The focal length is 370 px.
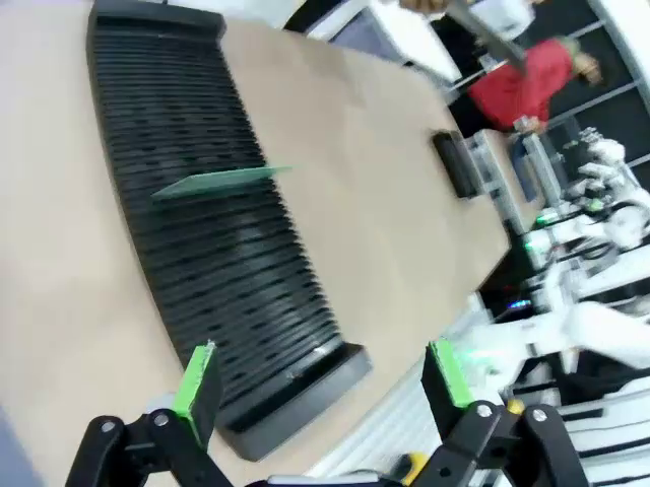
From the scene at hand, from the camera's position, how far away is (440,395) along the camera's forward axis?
0.114m

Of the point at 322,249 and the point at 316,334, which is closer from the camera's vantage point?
the point at 316,334

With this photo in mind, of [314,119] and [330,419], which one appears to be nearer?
[330,419]

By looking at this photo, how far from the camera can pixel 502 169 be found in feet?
6.105

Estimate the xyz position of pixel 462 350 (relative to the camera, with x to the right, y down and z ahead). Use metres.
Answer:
(0.366, 0.269, 0.904)

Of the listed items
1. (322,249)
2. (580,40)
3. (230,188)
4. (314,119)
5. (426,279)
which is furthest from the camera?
(580,40)

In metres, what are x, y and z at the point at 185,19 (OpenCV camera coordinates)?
(-0.165, -0.272, 0.355)

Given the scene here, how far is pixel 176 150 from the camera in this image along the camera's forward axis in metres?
0.325

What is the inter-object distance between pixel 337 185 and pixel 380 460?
19.82 inches

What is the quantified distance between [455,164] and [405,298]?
1.505ft

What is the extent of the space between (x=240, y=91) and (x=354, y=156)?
0.724 ft

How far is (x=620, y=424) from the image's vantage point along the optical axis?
1.986 meters

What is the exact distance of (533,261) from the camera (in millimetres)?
1807

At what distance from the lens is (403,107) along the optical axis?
81.2 centimetres

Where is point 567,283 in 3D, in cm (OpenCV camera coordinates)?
(167.4, 23.9, 215.1)

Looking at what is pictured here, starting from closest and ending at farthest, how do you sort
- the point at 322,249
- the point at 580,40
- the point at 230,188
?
the point at 230,188 < the point at 322,249 < the point at 580,40

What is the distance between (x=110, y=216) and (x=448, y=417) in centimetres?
28.6

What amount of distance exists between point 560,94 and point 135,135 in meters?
4.604

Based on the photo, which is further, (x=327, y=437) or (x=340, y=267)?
(x=340, y=267)

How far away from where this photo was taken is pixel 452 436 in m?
0.083

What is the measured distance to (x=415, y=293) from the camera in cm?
58.0

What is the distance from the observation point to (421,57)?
1250 millimetres

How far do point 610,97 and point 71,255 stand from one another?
4.826m
